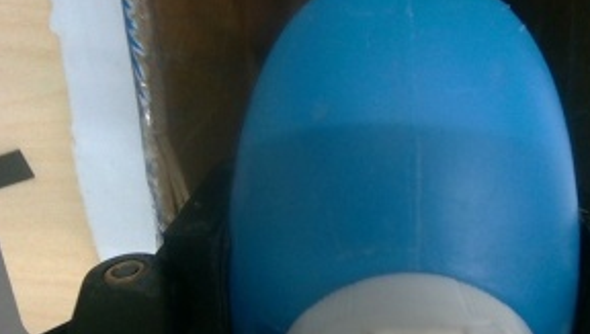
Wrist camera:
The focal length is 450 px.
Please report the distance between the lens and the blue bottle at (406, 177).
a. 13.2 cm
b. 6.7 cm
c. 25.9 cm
b.
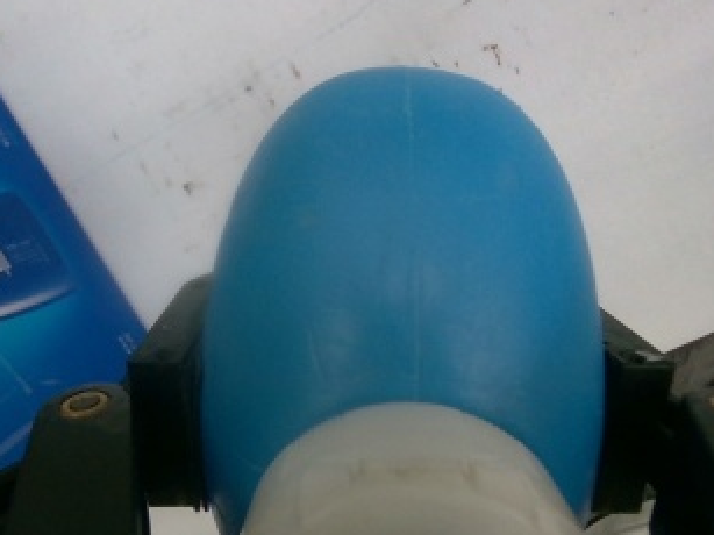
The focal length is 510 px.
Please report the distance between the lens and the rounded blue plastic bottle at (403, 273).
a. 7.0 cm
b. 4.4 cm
a.
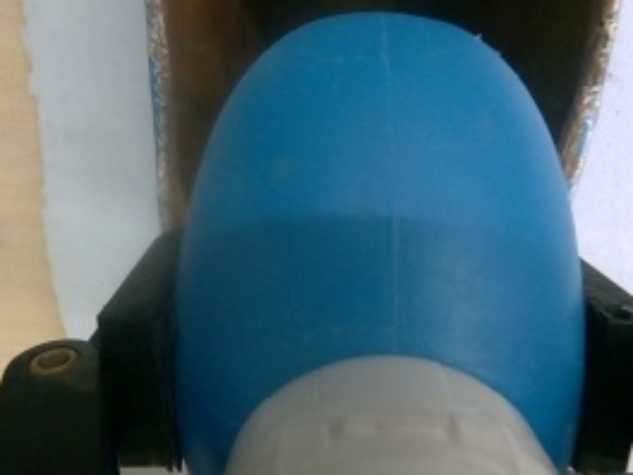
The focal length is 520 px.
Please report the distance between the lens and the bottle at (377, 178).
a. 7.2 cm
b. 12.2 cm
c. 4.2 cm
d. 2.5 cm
a.
